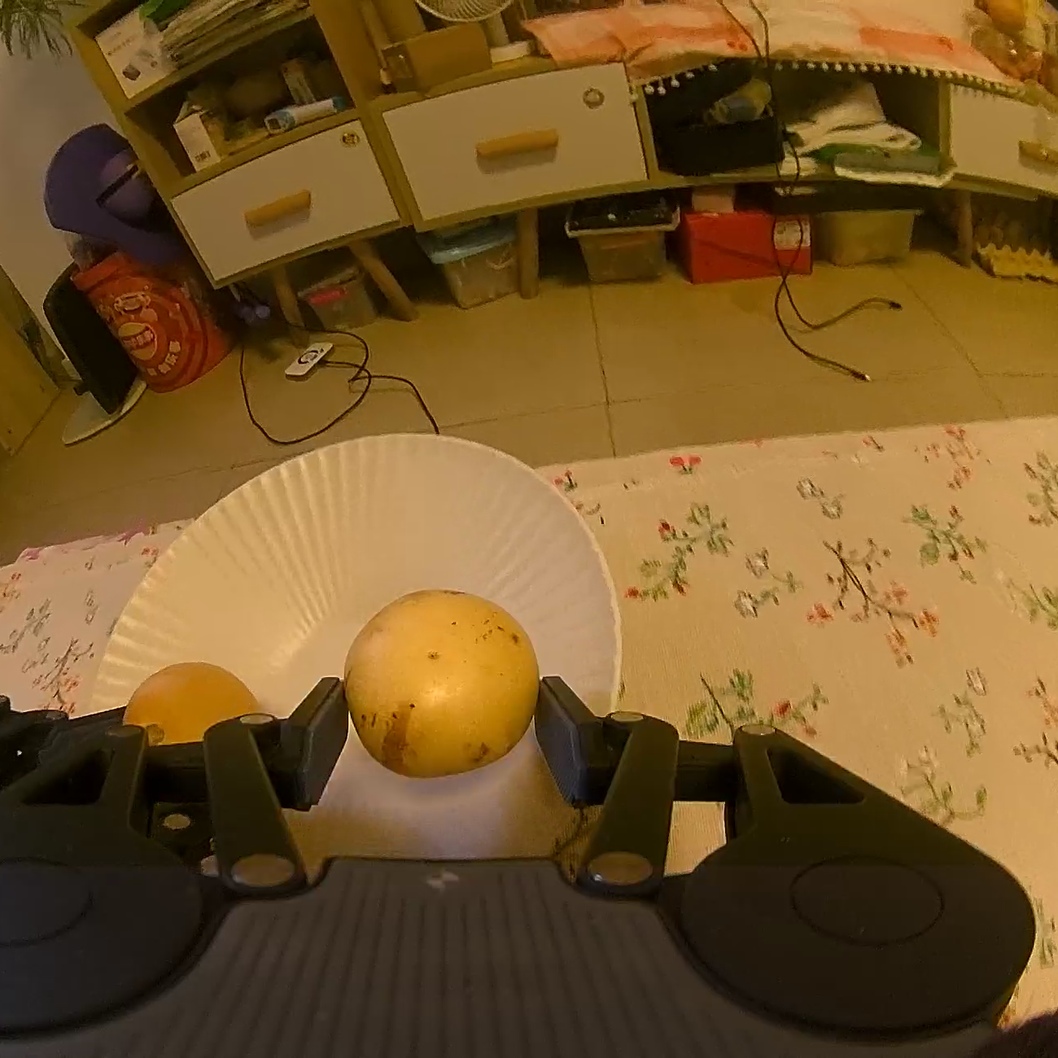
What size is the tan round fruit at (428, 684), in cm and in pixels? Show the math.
True size: about 4.3 cm
Edges: (345, 684), (537, 684)
Size in pixels = 537 - 345 = 192 px
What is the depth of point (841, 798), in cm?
6.4
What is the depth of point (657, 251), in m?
0.872
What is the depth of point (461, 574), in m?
0.233
